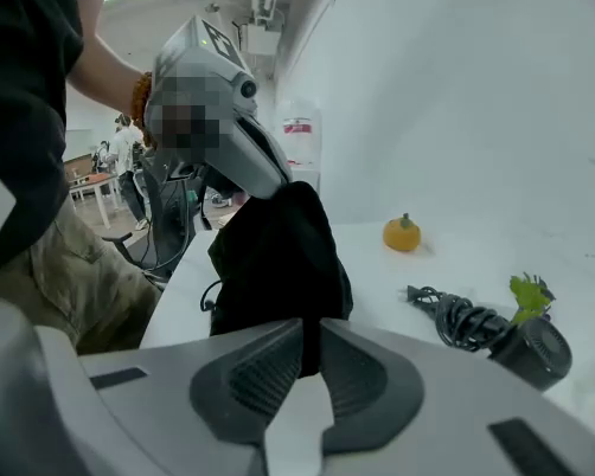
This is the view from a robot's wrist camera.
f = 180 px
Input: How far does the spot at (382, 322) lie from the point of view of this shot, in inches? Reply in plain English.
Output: The camera is separated from the spot at (382, 322) by 9.5 inches.
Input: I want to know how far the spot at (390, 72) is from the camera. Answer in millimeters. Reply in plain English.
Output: Measured from the camera, the spot at (390, 72) is 435 millimeters away.
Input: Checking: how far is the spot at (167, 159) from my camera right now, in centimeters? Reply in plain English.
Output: The camera sees the spot at (167, 159) at a depth of 15.0 centimeters.
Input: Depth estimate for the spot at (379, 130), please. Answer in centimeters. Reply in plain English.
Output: The distance from the camera to the spot at (379, 130) is 56.2 centimeters.
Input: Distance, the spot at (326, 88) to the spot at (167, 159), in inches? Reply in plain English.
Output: The estimated distance from the spot at (167, 159) to the spot at (326, 88) is 50.5 inches.
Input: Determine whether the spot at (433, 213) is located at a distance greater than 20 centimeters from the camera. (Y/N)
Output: Y.
